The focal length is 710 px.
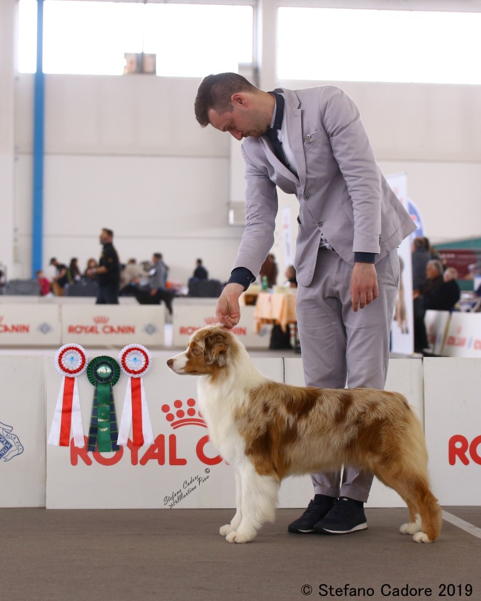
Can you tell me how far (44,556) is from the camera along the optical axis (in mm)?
2582

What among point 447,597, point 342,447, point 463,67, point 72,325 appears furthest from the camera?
point 463,67

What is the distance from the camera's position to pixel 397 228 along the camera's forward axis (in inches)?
115

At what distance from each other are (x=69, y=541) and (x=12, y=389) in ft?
3.22

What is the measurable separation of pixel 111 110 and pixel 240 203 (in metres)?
4.80

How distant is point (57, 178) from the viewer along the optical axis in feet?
70.8

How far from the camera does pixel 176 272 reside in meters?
22.2

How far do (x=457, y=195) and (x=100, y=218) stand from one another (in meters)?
11.1

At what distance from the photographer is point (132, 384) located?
3.46 meters

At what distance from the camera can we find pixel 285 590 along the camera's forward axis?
7.30 feet

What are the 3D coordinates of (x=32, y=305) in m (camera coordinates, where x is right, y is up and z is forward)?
(-3.43, -0.08, 11.76)

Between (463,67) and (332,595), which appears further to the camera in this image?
(463,67)

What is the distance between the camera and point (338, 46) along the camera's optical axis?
20688mm

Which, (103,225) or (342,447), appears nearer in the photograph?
(342,447)

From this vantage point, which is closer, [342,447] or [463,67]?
[342,447]

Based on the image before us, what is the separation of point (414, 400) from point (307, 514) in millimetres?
909

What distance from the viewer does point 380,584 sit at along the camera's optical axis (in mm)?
2268

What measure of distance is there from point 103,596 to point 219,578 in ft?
1.29

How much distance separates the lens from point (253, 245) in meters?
3.12

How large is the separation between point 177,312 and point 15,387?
27.7 ft

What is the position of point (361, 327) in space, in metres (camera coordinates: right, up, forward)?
(0.49, -0.11, 2.90)

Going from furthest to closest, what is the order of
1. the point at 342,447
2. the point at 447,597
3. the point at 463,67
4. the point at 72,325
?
the point at 463,67 → the point at 72,325 → the point at 342,447 → the point at 447,597

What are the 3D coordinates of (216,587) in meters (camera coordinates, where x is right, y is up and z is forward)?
(-0.08, -0.91, 2.25)
